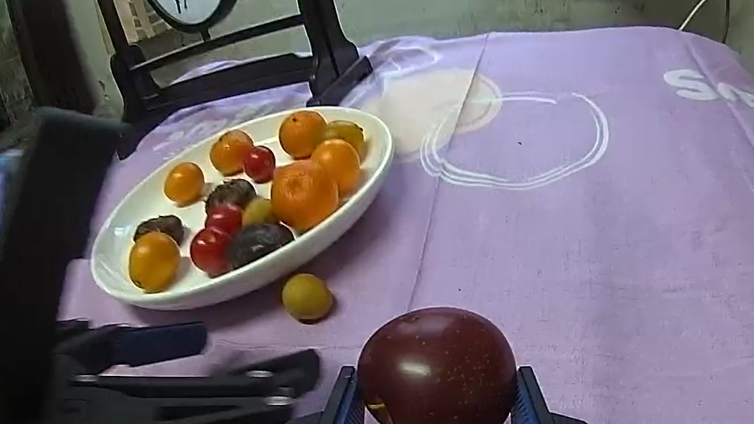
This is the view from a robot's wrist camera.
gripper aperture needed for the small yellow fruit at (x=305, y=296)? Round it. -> The small yellow fruit at (x=305, y=296): about 0.03 metres.
